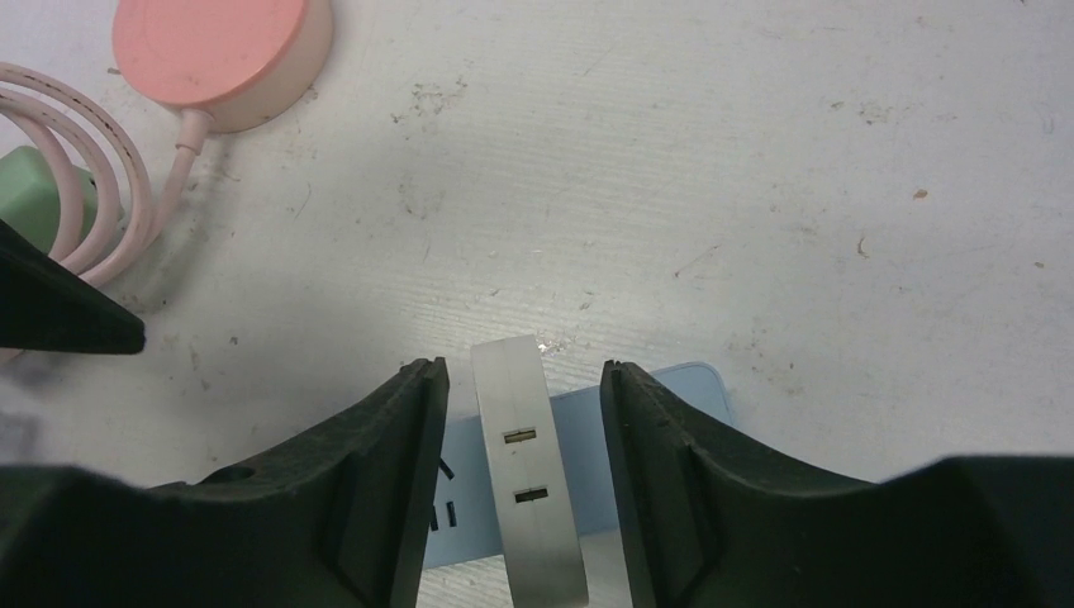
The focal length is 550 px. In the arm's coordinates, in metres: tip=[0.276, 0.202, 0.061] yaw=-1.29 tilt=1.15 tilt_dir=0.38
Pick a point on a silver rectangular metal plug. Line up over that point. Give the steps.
Silver rectangular metal plug: at (526, 469)
Where the gripper would land: (558, 393)
Gap right in the picture ≈ 0.006 m (as if seen from straight overhead; perspective puts the point's pixel left of the landing spot)
Gap up in the picture ≈ -0.025 m
Picture right, in the arm's axes = (cos(yaw), sin(yaw)) = (cos(-1.29), sin(-1.29)) = (0.277, -0.961)
Picture up, in the arm's axes = (-sin(yaw), cos(yaw)) = (0.961, 0.277)
Move = gap right × picture right + gap up × picture up = 0.006 × (0.277, -0.961) + (-0.025) × (0.961, 0.277) = (-0.022, -0.013) m
Goal = tip + move = (0.276, 0.202) + (-0.022, -0.013) = (0.254, 0.189) m
Distance to move = √((-0.022)² + (-0.013)²) = 0.026 m
Lined up before the move (within 0.02 m)? 0.026 ≥ 0.02, so no
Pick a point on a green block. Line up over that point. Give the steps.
Green block: at (32, 190)
Where the gripper would land: (558, 393)
Gap right in the picture ≈ -0.211 m
Gap up in the picture ≈ 0.083 m
Picture right, in the arm's axes = (cos(yaw), sin(yaw)) = (cos(-1.29), sin(-1.29)) = (0.277, -0.961)
Picture up, in the arm's axes = (-sin(yaw), cos(yaw)) = (0.961, 0.277)
Move = gap right × picture right + gap up × picture up = -0.211 × (0.277, -0.961) + 0.083 × (0.961, 0.277) = (0.021, 0.226) m
Goal = tip + move = (0.276, 0.202) + (0.021, 0.226) = (0.297, 0.428) m
Distance to move = √(0.021² + 0.226²) = 0.227 m
Lined up before the move (within 0.02 m)? 0.227 ≥ 0.02, so no
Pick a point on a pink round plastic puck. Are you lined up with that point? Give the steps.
Pink round plastic puck: at (223, 57)
Where the gripper would land: (558, 393)
Gap right in the picture ≈ -0.144 m
Gap up in the picture ≈ 0.148 m
Picture right, in the arm's axes = (cos(yaw), sin(yaw)) = (cos(-1.29), sin(-1.29)) = (0.277, -0.961)
Picture up, in the arm's axes = (-sin(yaw), cos(yaw)) = (0.961, 0.277)
Move = gap right × picture right + gap up × picture up = -0.144 × (0.277, -0.961) + 0.148 × (0.961, 0.277) = (0.102, 0.179) m
Goal = tip + move = (0.276, 0.202) + (0.102, 0.179) = (0.378, 0.381) m
Distance to move = √(0.102² + 0.179²) = 0.206 m
Lined up (within 0.02 m)? 0.206 ≥ 0.02, so no
